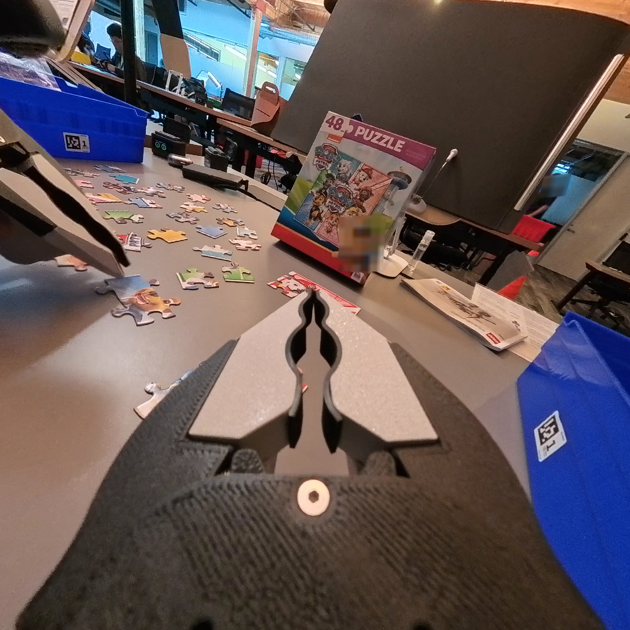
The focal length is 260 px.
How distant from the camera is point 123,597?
39mm

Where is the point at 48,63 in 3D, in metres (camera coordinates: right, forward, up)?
(-0.840, 0.833, 0.794)

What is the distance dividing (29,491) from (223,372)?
0.13m

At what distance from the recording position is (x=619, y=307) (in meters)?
4.22

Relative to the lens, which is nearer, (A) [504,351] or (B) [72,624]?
(B) [72,624]

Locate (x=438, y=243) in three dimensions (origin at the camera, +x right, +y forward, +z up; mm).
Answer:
(974, 2079, 564)

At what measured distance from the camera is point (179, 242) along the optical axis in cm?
36.5

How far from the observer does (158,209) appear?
0.43 metres

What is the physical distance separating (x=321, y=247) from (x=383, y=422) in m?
0.38

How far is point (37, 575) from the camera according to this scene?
0.11 metres

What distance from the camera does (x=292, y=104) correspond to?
509mm

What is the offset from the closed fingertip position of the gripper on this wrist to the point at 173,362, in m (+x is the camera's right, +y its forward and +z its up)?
(-0.110, 0.053, -0.052)

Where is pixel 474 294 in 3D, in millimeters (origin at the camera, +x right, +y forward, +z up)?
(351, 582, 46)

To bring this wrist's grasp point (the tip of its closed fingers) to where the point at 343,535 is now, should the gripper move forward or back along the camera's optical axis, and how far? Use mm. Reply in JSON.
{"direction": "back", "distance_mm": 107}

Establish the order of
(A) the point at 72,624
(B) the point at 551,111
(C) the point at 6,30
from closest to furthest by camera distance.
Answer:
(A) the point at 72,624
(C) the point at 6,30
(B) the point at 551,111

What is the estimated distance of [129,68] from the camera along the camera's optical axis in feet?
4.15

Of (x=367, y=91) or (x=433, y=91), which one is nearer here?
(x=433, y=91)

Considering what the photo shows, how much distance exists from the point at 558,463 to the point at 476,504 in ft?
0.72

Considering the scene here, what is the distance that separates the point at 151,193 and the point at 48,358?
0.41 metres

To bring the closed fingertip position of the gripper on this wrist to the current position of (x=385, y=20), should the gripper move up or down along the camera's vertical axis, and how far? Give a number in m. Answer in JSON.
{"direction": "up", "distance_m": 0.485}

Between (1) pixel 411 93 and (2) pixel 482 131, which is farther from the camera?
(1) pixel 411 93

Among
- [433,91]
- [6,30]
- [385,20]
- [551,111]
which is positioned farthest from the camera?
[385,20]

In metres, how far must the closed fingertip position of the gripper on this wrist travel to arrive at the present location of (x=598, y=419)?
0.21

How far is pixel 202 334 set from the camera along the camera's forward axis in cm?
23.9

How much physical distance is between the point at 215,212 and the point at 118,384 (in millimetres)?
404

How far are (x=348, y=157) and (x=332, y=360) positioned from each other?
0.40 metres

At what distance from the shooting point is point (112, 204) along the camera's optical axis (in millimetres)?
396
